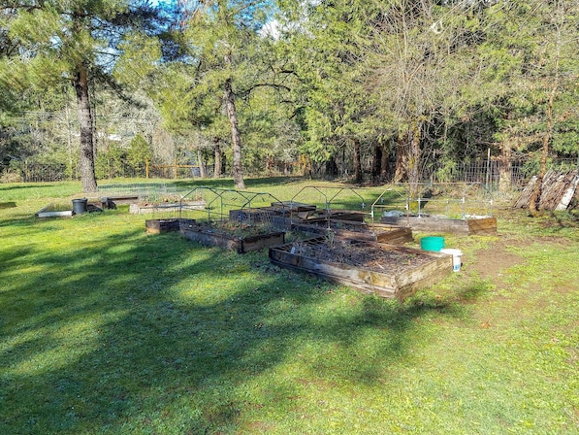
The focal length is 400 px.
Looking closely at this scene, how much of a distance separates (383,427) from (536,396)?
108 centimetres

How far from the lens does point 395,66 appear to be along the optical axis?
7.36 m

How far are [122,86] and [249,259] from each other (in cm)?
1255

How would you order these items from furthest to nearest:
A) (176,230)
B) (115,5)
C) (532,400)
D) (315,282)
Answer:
(115,5)
(176,230)
(315,282)
(532,400)

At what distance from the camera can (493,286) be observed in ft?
15.2

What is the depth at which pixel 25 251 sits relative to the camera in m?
6.55

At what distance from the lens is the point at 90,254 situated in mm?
6326

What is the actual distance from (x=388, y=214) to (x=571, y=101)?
496 centimetres

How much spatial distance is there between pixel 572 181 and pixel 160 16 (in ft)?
47.4

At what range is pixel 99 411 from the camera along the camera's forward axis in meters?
2.44

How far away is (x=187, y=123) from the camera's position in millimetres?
17126

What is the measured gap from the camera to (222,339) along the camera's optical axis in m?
3.38

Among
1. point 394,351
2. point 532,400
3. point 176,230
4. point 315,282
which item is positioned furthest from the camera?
point 176,230

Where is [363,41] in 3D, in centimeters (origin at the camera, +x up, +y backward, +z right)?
(385, -863, 161)

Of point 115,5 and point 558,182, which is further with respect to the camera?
point 115,5

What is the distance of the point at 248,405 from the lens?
98.0 inches

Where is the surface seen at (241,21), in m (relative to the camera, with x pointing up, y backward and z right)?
(8.24, -16.66, -2.04)

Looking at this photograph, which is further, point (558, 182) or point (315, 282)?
point (558, 182)

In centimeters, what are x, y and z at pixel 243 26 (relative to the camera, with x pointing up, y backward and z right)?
(814, -1686, -194)

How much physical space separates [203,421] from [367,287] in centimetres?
242

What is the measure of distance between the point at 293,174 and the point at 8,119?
18138 mm

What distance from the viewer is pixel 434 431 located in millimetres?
2243

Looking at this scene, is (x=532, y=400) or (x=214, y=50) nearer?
(x=532, y=400)
